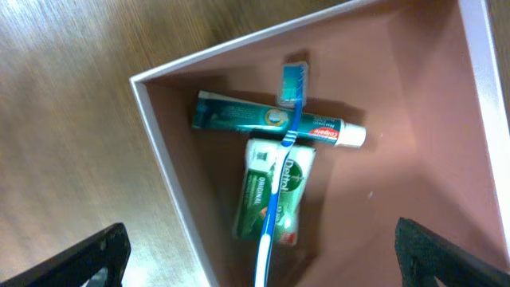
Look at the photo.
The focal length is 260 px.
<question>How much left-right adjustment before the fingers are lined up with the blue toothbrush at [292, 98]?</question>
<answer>3.3 cm to the right.</answer>
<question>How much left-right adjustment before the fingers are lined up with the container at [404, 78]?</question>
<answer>13.0 cm to the right.</answer>
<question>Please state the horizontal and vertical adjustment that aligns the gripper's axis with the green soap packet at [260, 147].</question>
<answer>0.6 cm to the right, 2.0 cm down.</answer>
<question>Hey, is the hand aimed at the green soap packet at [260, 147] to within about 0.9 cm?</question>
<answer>No.</answer>
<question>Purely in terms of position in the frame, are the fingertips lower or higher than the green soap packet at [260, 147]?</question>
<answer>Lower.</answer>
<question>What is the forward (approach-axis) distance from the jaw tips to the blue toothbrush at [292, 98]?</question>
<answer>Approximately 14.3 cm.</answer>
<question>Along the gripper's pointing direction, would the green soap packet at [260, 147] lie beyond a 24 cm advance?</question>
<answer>No.</answer>
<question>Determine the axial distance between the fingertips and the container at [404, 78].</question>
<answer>Approximately 15.4 cm.</answer>
